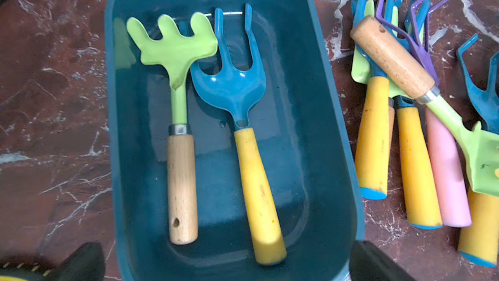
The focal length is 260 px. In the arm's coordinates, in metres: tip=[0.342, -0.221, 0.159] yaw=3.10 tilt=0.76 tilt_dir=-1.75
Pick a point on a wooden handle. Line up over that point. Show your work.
Wooden handle: at (182, 188)
Going straight down, the gripper lands at: (204, 214)
Offset right in the image: about -0.020 m
Offset up in the image: about 0.021 m
Image right, in the arm's axes = (cos(yaw), sin(yaw)) = (cos(3.10), sin(3.10)) = (-0.999, 0.042)
Image up, in the arm's axes = (-sin(yaw), cos(yaw)) = (-0.042, -0.999)
Move = offset right * image right + offset up * image up = -0.020 * (-0.999, 0.042) + 0.021 * (-0.042, -0.999) = (0.019, -0.022) m
Goal = tip + move = (0.342, -0.221) + (0.019, -0.022) = (0.361, -0.243) m
Length of the move = sqrt(0.019^2 + (-0.022)^2) = 0.029 m
Already lined up (within 0.02 m)? 0.029 >= 0.02, so no
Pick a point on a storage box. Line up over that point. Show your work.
Storage box: at (310, 74)
Going straight down, the gripper lands at: (204, 214)
Offset right in the image: about 0.084 m
Offset up in the image: about 0.108 m
Image right, in the arm's axes = (cos(yaw), sin(yaw)) = (cos(3.10), sin(3.10)) = (-0.999, 0.042)
Image up, in the arm's axes = (-sin(yaw), cos(yaw)) = (-0.042, -0.999)
Move = offset right * image right + offset up * image up = 0.084 * (-0.999, 0.042) + 0.108 * (-0.042, -0.999) = (-0.088, -0.104) m
Goal = tip + move = (0.342, -0.221) + (-0.088, -0.104) = (0.254, -0.325) m
Length of the move = sqrt((-0.088)^2 + (-0.104)^2) = 0.136 m
Already lined up (within 0.02 m)? 0.136 >= 0.02, so no
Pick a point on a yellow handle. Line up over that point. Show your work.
Yellow handle: at (259, 195)
Going straight down, the gripper lands at: (204, 214)
Offset right in the image: about 0.042 m
Offset up in the image: about 0.016 m
Image right, in the arm's axes = (cos(yaw), sin(yaw)) = (cos(3.10), sin(3.10)) = (-0.999, 0.042)
Image up, in the arm's axes = (-sin(yaw), cos(yaw)) = (-0.042, -0.999)
Move = offset right * image right + offset up * image up = 0.042 * (-0.999, 0.042) + 0.016 * (-0.042, -0.999) = (-0.043, -0.014) m
Goal = tip + move = (0.342, -0.221) + (-0.043, -0.014) = (0.299, -0.235) m
Length of the move = sqrt((-0.043)^2 + (-0.014)^2) = 0.045 m
Already lined up (within 0.02 m)? 0.045 >= 0.02, so no
